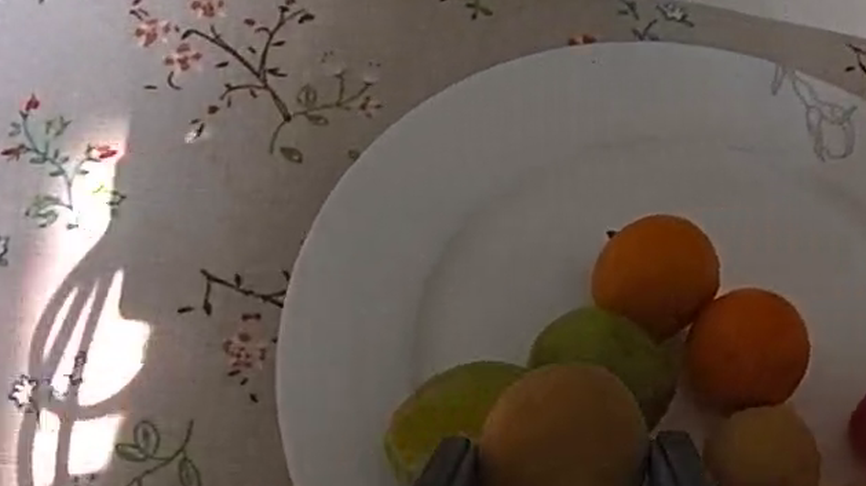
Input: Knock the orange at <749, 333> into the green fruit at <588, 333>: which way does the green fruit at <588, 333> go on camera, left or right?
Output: left
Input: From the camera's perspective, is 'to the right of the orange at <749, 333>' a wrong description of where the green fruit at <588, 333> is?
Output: yes
